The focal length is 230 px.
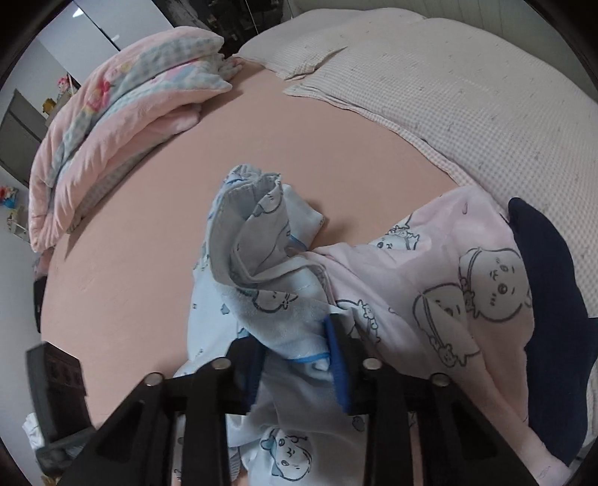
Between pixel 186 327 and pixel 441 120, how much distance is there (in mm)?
389

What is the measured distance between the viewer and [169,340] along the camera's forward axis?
24.7cm

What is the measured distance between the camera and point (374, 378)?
7.4 centimetres

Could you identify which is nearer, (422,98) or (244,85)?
(422,98)

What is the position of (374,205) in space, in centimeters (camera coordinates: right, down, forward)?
(7.8, -5.7, 22.3)

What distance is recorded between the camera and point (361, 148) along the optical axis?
25.9cm

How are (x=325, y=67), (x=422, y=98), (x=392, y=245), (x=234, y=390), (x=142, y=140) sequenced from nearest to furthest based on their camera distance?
(x=234, y=390)
(x=392, y=245)
(x=422, y=98)
(x=325, y=67)
(x=142, y=140)

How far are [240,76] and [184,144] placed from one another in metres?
0.32

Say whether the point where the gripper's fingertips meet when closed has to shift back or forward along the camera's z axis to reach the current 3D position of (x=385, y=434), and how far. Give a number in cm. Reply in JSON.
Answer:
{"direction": "back", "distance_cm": 7.9}

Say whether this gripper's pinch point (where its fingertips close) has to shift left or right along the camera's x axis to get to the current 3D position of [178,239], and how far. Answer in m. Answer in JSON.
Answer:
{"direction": "left", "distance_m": 0.177}

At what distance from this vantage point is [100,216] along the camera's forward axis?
50.4 centimetres

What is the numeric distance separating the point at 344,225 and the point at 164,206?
1.048ft

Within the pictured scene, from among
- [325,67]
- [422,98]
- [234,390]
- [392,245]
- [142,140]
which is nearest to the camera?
[234,390]

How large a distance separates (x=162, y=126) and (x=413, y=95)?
553mm

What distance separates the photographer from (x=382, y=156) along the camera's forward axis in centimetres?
24.5

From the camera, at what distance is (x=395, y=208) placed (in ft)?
0.70

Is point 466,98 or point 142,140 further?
point 142,140

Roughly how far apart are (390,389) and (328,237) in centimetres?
17.2

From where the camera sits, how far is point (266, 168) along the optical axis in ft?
0.98

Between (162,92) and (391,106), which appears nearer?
(391,106)

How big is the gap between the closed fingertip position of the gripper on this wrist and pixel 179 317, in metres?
0.19

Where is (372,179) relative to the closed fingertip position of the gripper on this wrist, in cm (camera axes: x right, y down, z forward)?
(8.1, -12.7, 10.7)

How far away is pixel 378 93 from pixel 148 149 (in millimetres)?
580

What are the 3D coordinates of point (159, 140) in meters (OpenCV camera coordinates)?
(-0.363, -0.320, 0.472)

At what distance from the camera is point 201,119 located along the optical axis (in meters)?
0.46

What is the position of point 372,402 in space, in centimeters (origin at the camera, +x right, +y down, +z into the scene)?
(2.6, 4.9, 6.8)

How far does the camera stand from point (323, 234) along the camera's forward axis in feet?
0.75
